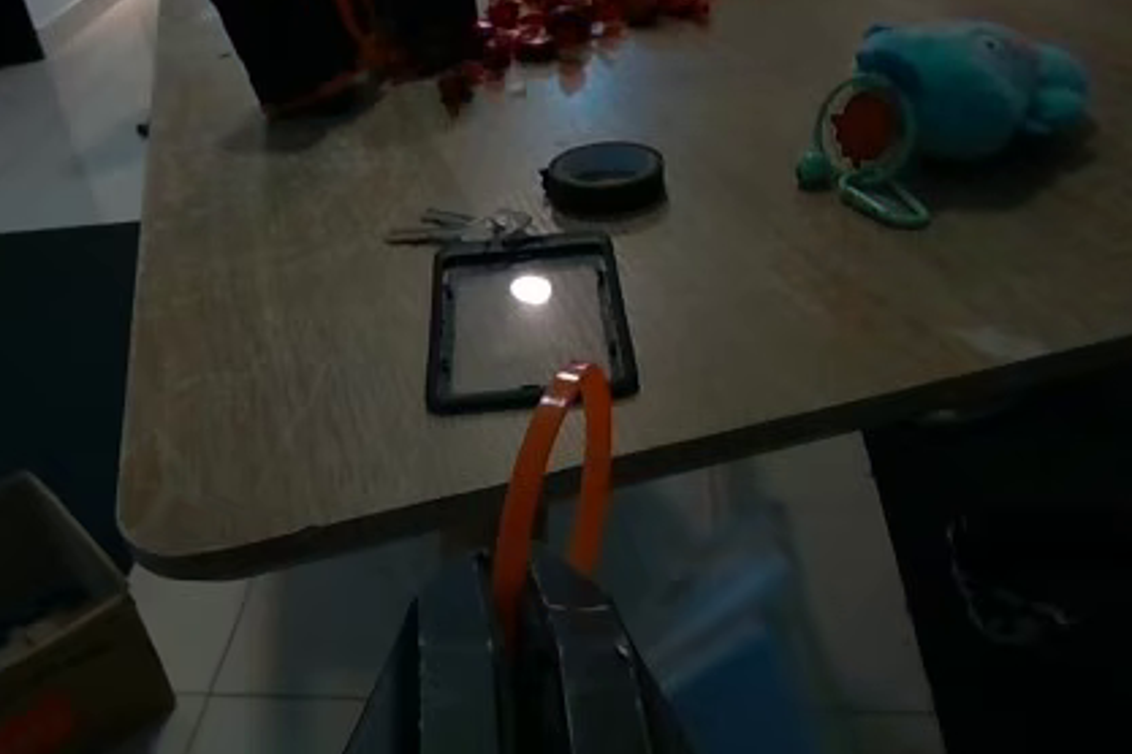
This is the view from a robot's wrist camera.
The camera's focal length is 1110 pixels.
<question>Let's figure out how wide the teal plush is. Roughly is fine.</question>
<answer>5 cm</answer>
